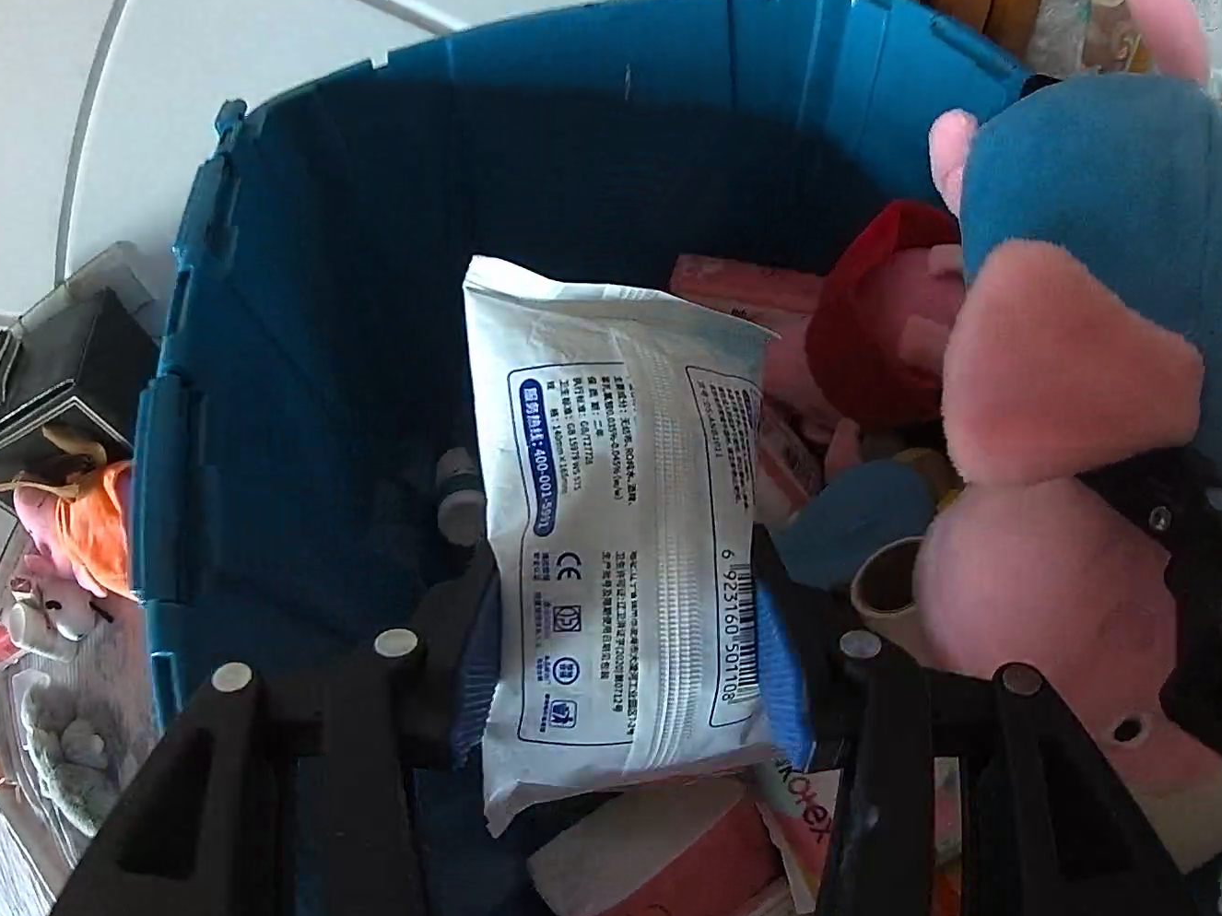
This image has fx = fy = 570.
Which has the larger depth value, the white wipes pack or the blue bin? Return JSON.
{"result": "blue bin"}
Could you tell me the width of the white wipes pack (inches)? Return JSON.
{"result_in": 1.9}
